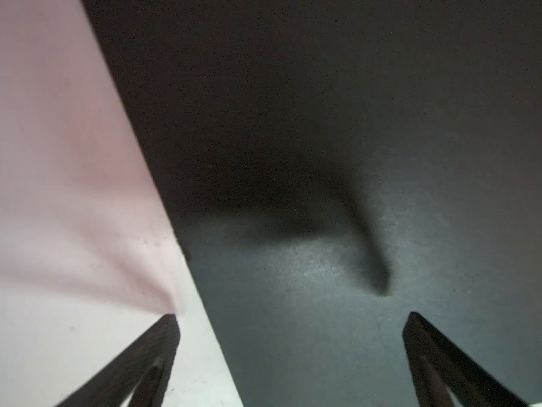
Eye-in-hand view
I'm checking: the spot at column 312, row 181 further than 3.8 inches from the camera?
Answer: No
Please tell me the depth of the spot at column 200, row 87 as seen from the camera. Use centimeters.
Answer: 6.1 centimeters
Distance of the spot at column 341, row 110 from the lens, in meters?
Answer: 0.065 meters
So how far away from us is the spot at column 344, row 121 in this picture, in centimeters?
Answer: 6.6 centimeters
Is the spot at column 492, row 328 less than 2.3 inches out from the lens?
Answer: No
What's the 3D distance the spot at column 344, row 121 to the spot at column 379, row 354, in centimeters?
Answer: 12.4 centimeters
